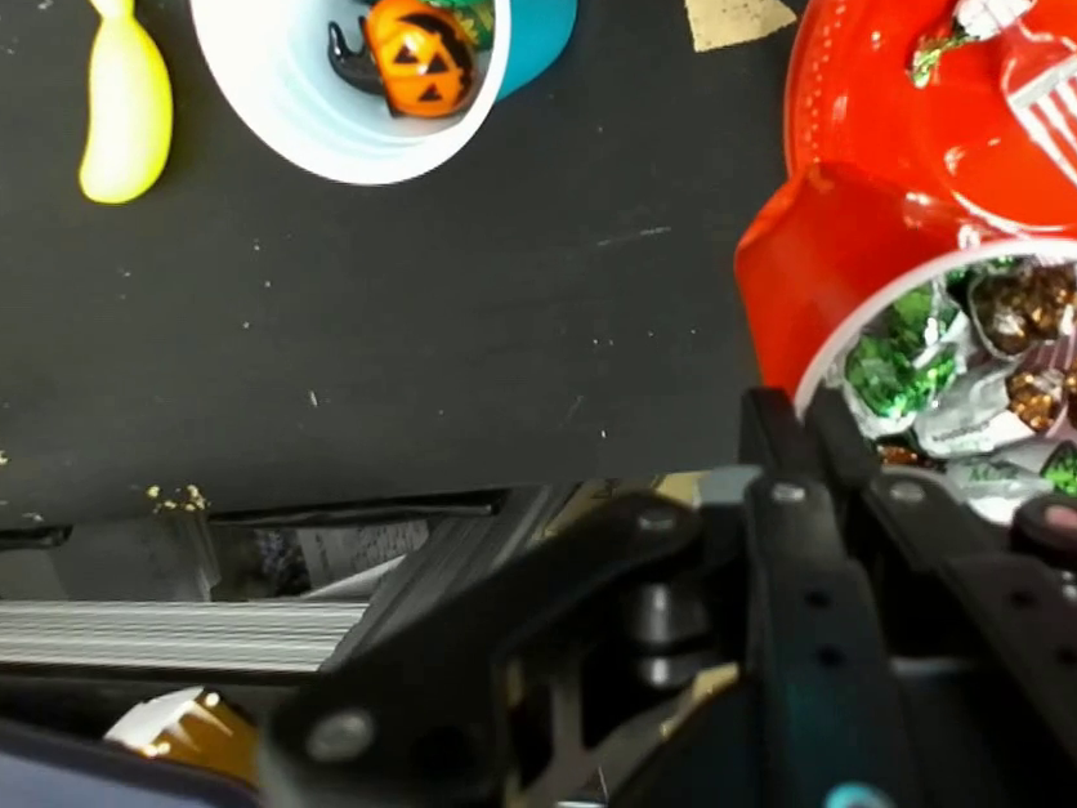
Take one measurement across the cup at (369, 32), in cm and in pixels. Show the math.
Physical size ≈ 12.9 cm
Endpoints: (197, 32), (571, 32)
Size in pixels = 571 - 197 = 374 px
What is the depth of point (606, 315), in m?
0.418
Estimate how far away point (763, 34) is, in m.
0.354
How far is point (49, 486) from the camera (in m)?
0.558
